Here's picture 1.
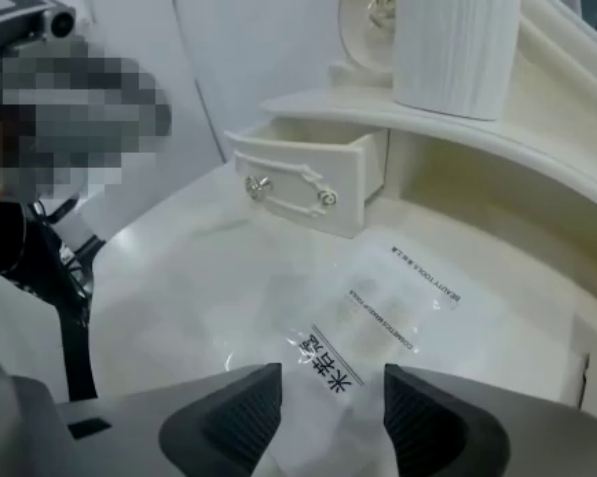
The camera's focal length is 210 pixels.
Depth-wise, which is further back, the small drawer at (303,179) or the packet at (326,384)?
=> small drawer
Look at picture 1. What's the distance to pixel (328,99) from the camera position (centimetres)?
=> 19.3
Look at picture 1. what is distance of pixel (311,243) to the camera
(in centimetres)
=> 17.5
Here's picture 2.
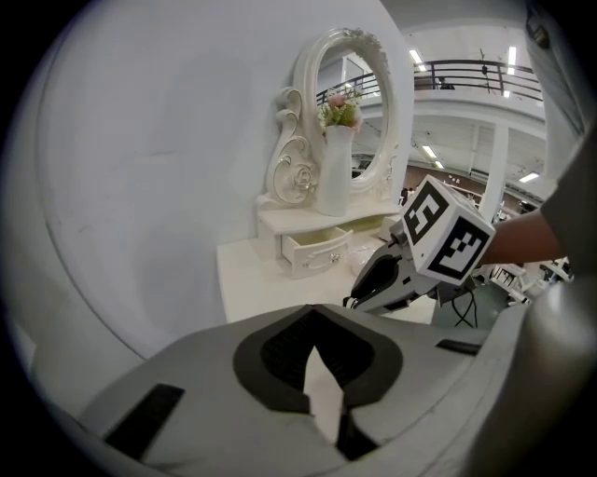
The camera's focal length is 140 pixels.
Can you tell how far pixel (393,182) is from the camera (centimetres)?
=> 72.0
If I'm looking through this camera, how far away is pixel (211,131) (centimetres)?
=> 24.8
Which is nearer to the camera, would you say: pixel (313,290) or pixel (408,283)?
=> pixel (408,283)
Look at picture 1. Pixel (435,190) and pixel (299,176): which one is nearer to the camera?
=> pixel (299,176)
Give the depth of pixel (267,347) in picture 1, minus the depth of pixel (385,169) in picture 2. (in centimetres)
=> -48.0
